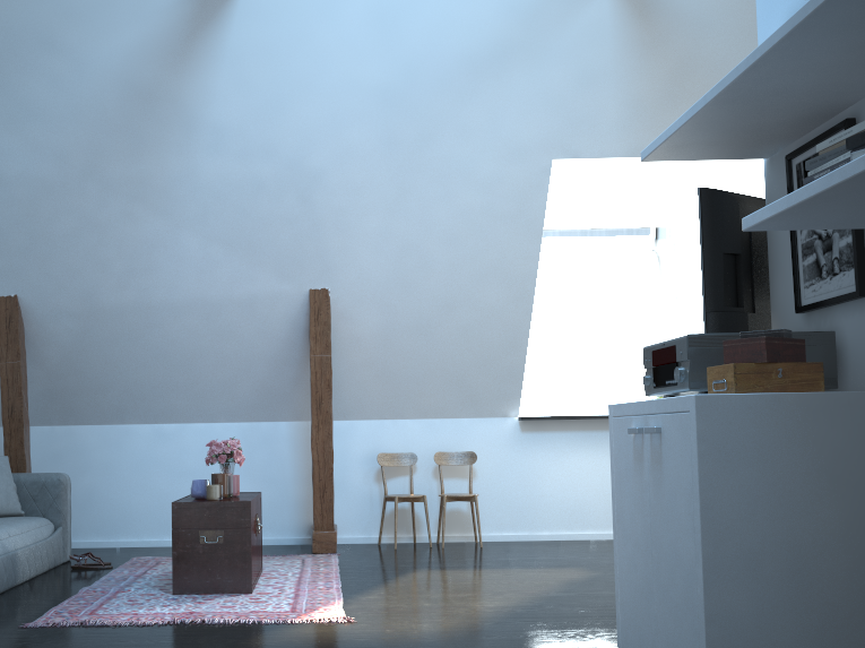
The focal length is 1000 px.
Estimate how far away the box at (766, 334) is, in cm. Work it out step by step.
Opposite edges: (739, 334), (792, 333)
Actual size: about 16.0 cm
Apparent size = sqrt((792 - 739)^2 + (334 - 333)^2) = 53 px
Distance from the camera = focal length * actual size / apparent size = 1000 * 16.0 / 53 = 301.9 cm
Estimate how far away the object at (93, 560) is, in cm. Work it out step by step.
Opposite edges: (70, 562), (110, 562)
Actual size: about 26.5 cm
Apparent size = 110 - 70 = 40 px
Distance from the camera = focal length * actual size / apparent size = 1000 * 26.5 / 40 = 662.5 cm
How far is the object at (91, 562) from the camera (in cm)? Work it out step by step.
Opposite edges: (70, 562), (111, 563)
Actual size: about 26.4 cm
Apparent size = sqrt((111 - 70)^2 + (563 - 562)^2) = 41 px
Distance from the camera = focal length * actual size / apparent size = 1000 * 26.4 / 41 = 643.9 cm
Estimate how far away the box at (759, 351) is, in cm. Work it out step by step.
Opposite edges: (722, 350), (805, 349)
Actual size: about 24.9 cm
Apparent size = sqrt((805 - 722)^2 + (350 - 349)^2) = 83 px
Distance from the camera = focal length * actual size / apparent size = 1000 * 24.9 / 83 = 300.0 cm
